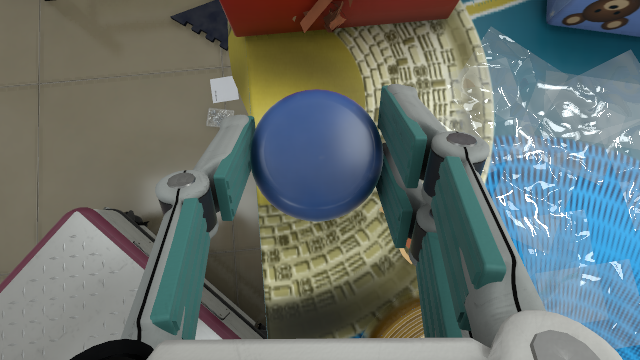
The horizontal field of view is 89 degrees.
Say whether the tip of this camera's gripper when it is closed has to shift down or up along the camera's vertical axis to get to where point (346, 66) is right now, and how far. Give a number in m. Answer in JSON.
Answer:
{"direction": "up", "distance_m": 0.058}

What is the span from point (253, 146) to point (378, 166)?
0.049 metres

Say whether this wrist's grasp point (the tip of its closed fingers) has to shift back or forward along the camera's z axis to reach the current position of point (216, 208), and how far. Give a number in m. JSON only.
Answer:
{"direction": "back", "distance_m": 0.018}

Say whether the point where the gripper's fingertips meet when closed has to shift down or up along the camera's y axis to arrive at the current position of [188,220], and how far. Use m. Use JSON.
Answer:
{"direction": "down", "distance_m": 0.020}

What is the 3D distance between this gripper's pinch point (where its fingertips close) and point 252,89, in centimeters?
8.7

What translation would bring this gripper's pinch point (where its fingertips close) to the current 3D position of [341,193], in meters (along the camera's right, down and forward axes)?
(0.009, 0.015, -0.005)

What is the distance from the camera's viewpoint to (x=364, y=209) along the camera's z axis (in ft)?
0.610

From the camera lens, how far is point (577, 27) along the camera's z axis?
0.651 feet

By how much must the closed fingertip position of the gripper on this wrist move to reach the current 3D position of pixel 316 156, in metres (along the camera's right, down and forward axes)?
(0.000, 0.001, -0.003)

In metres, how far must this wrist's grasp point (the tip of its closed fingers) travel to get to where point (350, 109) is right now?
0.022

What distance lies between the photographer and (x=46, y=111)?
95.3 cm

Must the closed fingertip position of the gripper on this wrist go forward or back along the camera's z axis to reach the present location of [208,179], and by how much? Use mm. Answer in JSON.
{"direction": "back", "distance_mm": 32}

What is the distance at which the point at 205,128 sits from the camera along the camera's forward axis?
0.951 metres

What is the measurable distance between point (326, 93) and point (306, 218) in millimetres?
50

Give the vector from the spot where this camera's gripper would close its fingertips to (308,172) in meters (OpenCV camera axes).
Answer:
(-0.003, 0.007, -0.004)

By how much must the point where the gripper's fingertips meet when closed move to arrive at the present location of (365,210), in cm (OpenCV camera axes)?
(2.7, 2.7, 5.6)

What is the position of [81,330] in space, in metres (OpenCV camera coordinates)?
(-0.470, 0.297, 0.650)

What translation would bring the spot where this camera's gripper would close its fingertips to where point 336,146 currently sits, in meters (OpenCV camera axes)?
(0.008, -0.003, -0.003)

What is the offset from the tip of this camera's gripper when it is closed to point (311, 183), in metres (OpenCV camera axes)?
(-0.002, 0.012, -0.005)

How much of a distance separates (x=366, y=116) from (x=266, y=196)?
50mm
